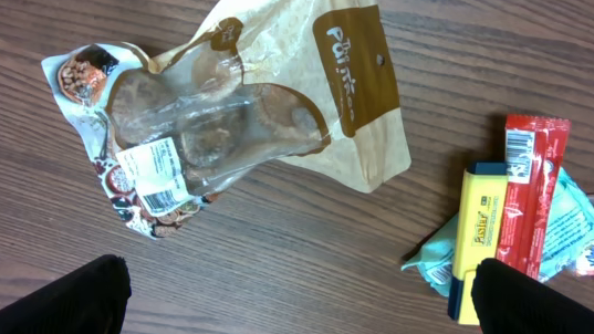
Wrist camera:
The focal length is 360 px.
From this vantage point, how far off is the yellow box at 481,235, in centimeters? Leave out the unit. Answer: 22.7
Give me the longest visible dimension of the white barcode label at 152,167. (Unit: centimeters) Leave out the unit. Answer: 4.7
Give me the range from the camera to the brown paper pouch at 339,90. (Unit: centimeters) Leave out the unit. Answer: 20.3
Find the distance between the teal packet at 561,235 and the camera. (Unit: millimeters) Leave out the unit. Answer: 229
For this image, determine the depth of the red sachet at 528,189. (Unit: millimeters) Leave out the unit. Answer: 221
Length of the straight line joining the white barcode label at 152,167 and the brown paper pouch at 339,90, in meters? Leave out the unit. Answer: 0.124
